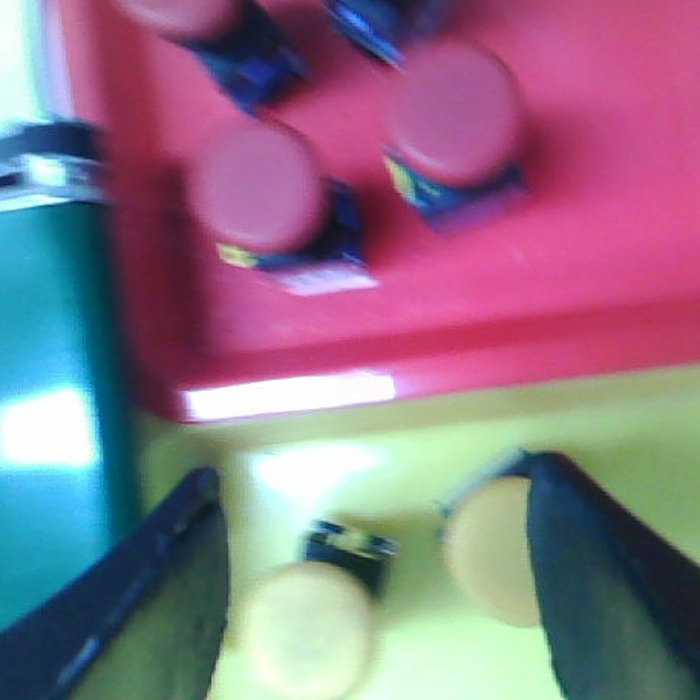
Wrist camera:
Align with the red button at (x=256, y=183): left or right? left
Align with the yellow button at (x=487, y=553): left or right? right
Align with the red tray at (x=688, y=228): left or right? right
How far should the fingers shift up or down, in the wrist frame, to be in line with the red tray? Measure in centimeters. up: 0.4 centimetres
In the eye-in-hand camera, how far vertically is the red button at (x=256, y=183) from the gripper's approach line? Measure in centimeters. up: 3.1 centimetres
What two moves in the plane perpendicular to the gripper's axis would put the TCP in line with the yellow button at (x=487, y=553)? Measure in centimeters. right: 2.9 centimetres, down: 6.2 centimetres
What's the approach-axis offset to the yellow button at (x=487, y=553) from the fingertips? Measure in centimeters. 7.2 centimetres
